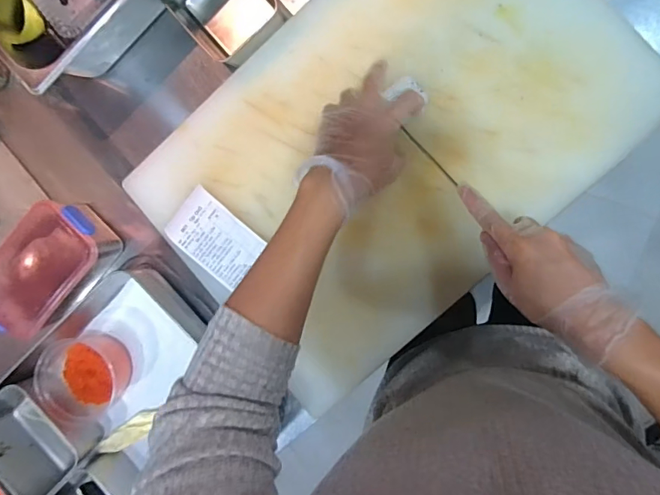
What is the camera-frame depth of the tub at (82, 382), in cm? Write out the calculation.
Opposite edges: (33, 376), (132, 376)
True size across the line of sight ~ 12.9 cm
Size in the image = 132 - 33 = 99 px
Focal length ~ 440 px
Distance from the camera = focal length * true size / size in the image = 440 * 12.9 / 99 = 57.3 cm
